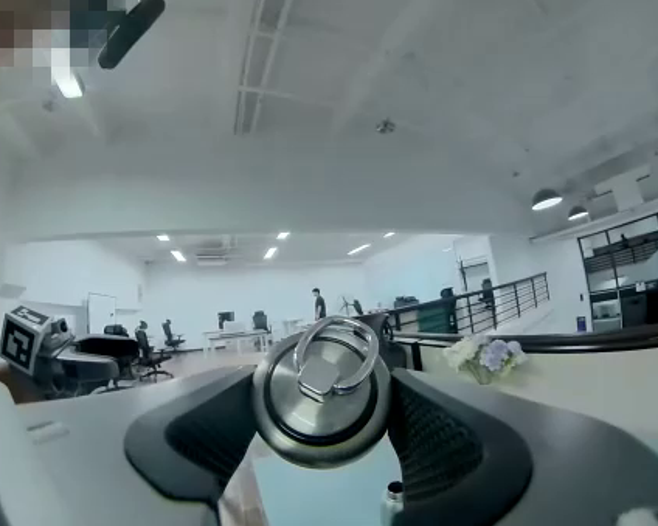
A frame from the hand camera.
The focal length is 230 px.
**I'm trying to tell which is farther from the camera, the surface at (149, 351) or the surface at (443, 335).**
the surface at (149, 351)

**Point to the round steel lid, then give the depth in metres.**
(320, 391), 0.07 m

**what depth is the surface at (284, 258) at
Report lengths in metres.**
5.69 m

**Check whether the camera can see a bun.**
nope

